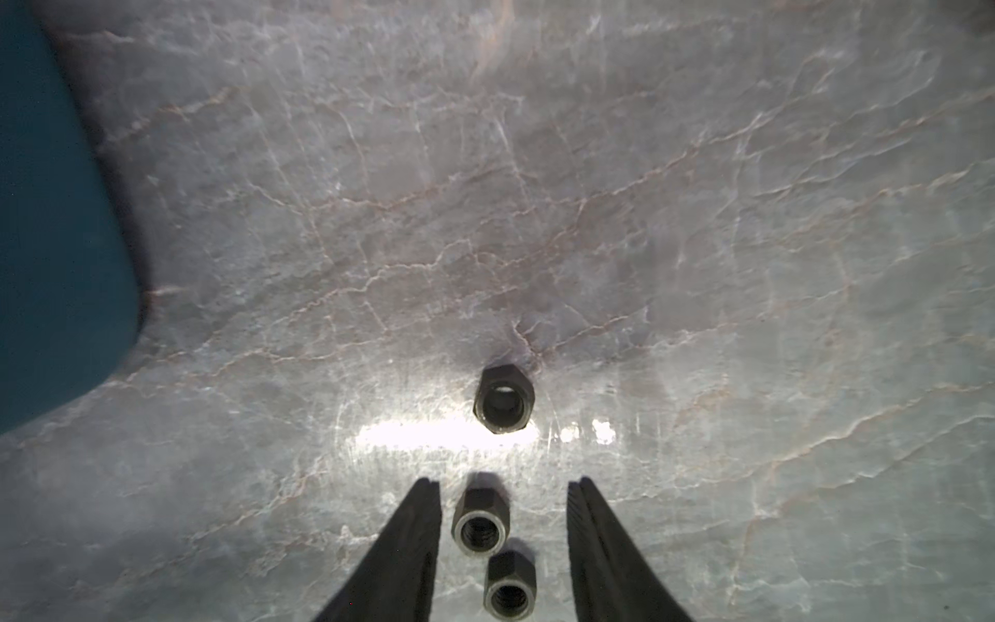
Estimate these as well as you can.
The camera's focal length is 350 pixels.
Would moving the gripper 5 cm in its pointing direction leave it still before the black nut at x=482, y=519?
nope

